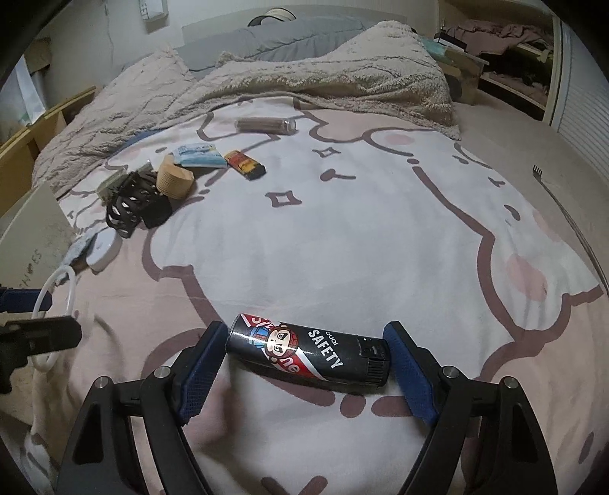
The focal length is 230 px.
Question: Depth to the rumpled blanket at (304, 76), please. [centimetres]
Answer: Roughly 33.7 cm from the viewpoint.

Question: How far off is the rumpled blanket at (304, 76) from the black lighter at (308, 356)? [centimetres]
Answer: Just about 45.3 cm.

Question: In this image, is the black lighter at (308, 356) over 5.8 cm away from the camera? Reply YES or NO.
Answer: YES

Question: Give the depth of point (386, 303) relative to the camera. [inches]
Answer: That's 5.1 in.

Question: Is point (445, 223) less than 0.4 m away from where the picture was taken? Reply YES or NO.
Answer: YES

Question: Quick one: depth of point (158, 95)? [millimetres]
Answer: I'd estimate 454 mm.

